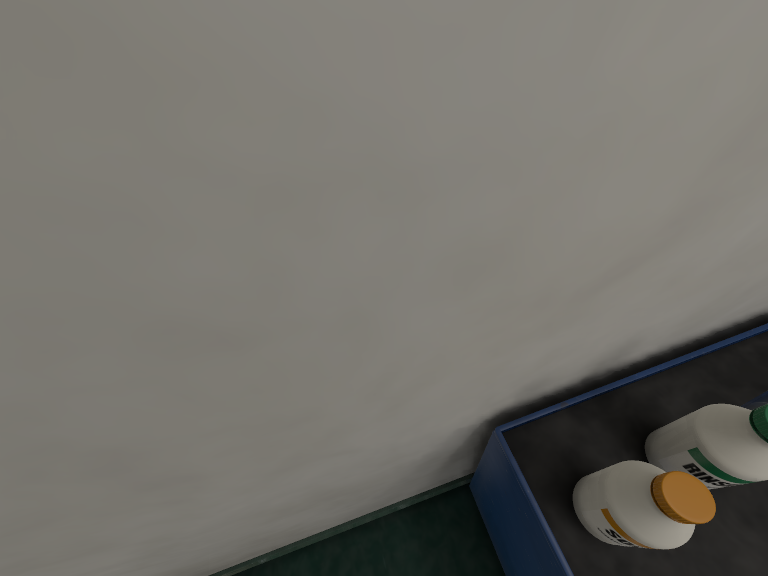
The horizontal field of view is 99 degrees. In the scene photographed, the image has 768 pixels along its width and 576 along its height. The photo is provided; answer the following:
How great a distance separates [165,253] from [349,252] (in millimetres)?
80

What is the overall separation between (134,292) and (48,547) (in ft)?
1.512

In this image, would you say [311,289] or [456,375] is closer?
[311,289]

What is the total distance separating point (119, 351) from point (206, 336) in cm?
4.1

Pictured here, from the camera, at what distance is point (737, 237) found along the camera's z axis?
0.298 meters

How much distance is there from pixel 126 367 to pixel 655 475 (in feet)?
1.541

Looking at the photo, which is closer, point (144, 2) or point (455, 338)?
point (144, 2)

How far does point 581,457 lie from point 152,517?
589mm

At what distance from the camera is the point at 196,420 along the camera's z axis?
25.3cm

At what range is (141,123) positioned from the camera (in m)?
0.100

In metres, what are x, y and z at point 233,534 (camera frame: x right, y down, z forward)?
(-0.300, 0.491, 0.654)

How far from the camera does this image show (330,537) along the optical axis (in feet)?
3.880

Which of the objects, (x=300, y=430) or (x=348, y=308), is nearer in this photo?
(x=348, y=308)

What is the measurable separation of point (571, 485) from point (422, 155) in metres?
0.541

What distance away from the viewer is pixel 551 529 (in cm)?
44.8

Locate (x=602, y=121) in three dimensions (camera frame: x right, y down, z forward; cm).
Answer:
(10.2, -7.7, 15.3)

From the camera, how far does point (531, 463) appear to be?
1.629 ft

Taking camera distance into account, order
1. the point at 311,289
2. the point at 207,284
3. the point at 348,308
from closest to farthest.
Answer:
the point at 207,284, the point at 311,289, the point at 348,308

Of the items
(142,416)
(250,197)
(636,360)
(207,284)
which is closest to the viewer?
(250,197)

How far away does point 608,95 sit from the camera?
0.469 ft

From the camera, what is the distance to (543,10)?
11.0cm

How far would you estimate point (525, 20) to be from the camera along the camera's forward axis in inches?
4.36

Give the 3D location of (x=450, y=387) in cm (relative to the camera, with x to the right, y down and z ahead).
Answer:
(7.6, 11.3, 37.4)
